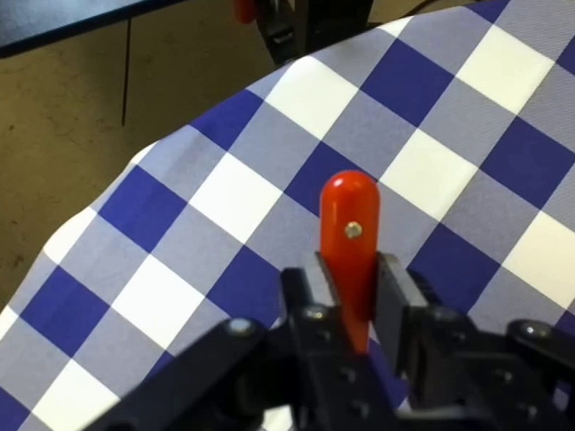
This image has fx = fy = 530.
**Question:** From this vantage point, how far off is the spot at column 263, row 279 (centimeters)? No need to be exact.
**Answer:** 33

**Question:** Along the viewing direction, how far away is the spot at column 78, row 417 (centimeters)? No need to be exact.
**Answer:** 32

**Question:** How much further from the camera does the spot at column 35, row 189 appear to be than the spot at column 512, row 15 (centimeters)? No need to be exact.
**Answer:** 76

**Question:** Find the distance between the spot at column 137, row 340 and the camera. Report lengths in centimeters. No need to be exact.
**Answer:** 32

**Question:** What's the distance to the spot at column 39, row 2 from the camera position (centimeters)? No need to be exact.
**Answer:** 36

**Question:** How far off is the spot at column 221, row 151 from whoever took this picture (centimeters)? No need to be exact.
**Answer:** 34

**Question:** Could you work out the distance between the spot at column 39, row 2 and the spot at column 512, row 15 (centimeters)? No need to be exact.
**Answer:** 31

